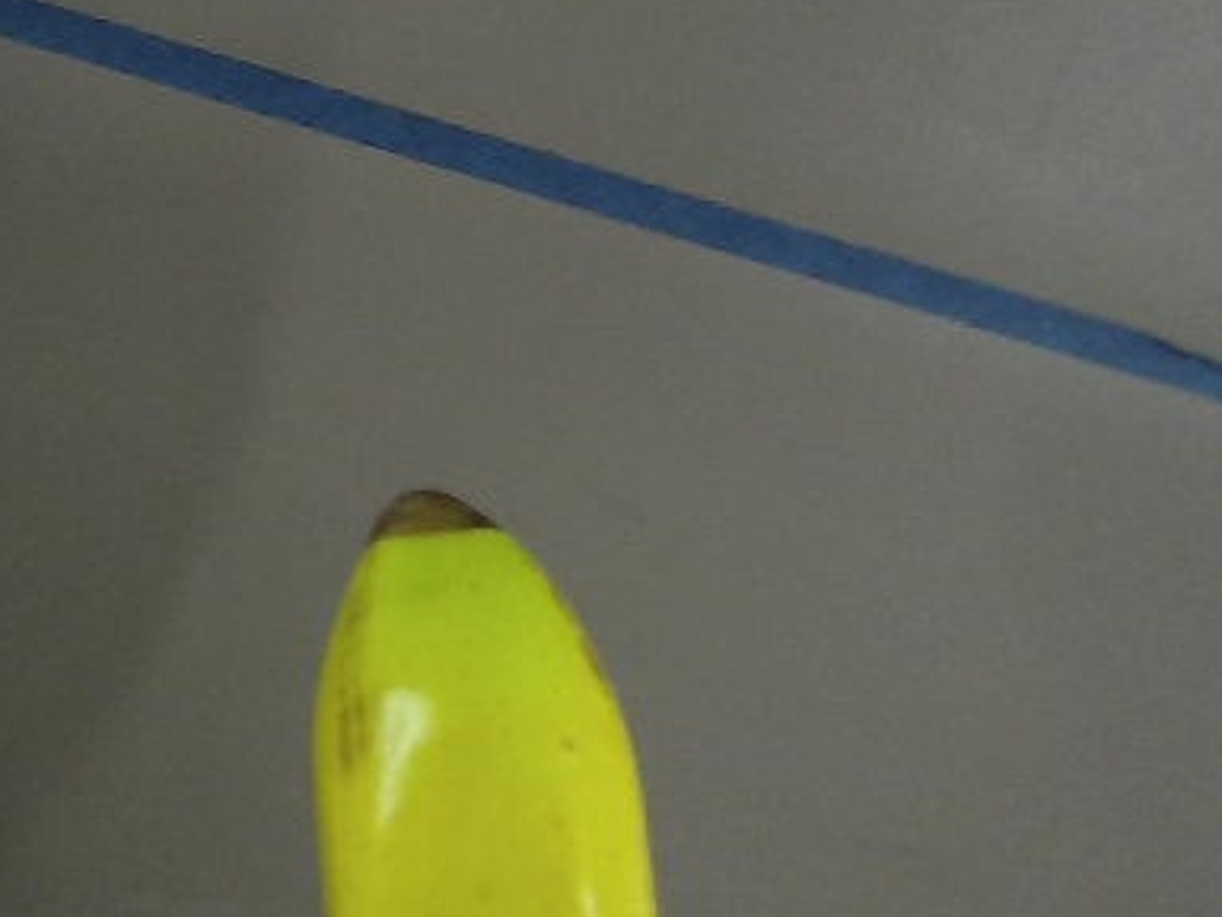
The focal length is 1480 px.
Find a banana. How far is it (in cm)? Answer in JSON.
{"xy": [491, 889], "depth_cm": 14.0}
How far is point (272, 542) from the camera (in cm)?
30.0
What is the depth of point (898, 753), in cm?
30.1
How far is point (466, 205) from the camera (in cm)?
31.1
